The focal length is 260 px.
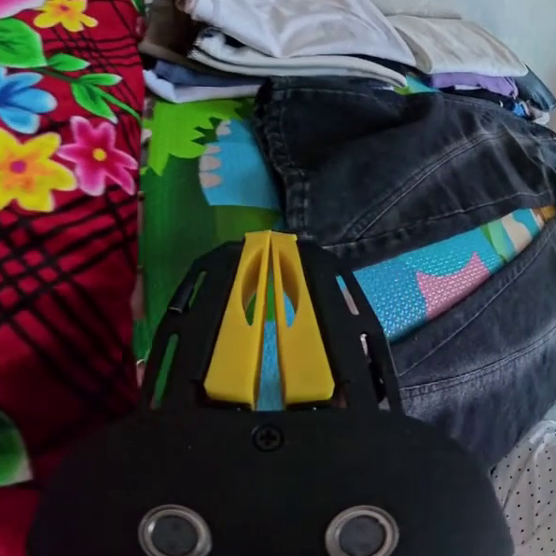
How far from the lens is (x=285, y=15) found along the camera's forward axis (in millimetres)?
266

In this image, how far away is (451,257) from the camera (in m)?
0.32

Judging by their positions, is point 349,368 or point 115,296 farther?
point 115,296

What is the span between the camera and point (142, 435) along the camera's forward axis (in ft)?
0.17

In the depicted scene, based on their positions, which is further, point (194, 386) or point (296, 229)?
point (296, 229)

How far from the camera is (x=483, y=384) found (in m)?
0.27

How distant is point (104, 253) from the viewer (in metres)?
0.16

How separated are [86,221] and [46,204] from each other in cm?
3.1

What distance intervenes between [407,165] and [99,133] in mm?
378

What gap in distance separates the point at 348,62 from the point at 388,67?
8.7cm

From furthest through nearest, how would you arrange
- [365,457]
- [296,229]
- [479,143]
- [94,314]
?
[479,143] > [296,229] > [94,314] > [365,457]

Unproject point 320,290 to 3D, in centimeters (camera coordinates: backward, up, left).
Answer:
(-9.2, -0.5, -1.5)

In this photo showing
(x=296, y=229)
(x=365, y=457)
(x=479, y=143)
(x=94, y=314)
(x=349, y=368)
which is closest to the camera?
(x=365, y=457)

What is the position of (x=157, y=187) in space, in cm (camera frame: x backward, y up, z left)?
(-25.5, 9.5, 13.2)

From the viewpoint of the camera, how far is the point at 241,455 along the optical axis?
0.163 ft

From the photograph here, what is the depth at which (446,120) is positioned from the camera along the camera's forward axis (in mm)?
393

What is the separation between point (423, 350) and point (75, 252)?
1.088 feet

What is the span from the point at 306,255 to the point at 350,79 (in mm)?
384

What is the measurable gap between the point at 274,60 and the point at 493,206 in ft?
1.43

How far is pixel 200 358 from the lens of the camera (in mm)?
72

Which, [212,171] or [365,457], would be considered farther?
[212,171]

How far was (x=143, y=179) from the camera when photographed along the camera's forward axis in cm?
25.3

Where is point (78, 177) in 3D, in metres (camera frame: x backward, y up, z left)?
(-0.146, 0.066, 0.144)
